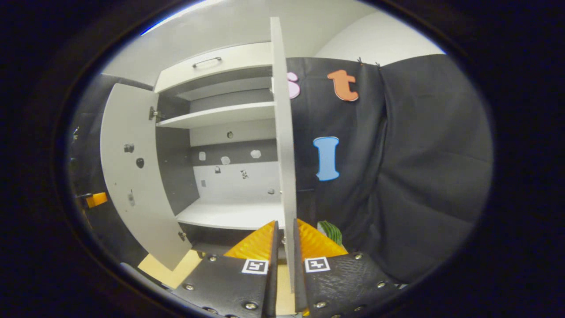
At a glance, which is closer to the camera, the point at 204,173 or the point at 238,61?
the point at 238,61

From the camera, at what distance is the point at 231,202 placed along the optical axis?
1.879 feet

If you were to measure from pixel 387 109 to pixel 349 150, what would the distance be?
303 mm

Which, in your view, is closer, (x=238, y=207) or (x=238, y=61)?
(x=238, y=61)

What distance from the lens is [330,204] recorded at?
58.8 cm

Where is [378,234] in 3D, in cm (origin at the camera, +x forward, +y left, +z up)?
(51.2, -48.3, -41.6)

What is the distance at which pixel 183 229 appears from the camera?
38.5 centimetres

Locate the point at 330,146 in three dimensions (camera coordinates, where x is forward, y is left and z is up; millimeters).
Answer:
(533, -187, 70)

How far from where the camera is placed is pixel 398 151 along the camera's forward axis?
0.45 metres

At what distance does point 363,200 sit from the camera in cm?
58.5

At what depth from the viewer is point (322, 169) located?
55.3 centimetres

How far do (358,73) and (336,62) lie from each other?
0.11 metres

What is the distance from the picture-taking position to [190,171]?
1.773 ft

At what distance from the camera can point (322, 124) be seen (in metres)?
0.52

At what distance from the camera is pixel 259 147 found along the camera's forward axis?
0.58 m

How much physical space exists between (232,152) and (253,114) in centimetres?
22.0

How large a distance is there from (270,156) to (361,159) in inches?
15.36

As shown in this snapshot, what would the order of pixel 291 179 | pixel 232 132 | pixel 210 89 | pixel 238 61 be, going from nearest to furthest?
pixel 291 179
pixel 238 61
pixel 210 89
pixel 232 132

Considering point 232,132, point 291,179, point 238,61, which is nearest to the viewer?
point 291,179

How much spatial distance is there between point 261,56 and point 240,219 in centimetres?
58.7

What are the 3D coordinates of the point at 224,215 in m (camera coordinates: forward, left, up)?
(0.458, 0.219, -0.222)

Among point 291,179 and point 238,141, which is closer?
point 291,179

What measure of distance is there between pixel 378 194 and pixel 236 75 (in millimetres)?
786
